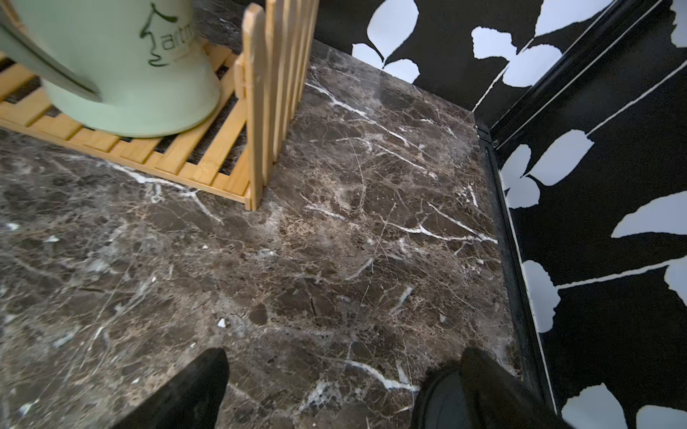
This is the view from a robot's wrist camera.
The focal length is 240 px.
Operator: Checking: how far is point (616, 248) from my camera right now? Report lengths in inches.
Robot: I'd estimate 11.9 inches.
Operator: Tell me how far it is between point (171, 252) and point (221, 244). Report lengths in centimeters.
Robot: About 4.1 centimeters.
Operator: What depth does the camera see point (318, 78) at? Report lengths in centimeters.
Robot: Around 40.3 centimeters.
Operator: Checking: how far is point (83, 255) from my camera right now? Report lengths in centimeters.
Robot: Close to 19.6 centimeters.
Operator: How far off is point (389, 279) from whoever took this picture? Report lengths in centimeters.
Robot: Estimated at 27.1 centimeters.
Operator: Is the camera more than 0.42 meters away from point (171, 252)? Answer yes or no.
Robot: no
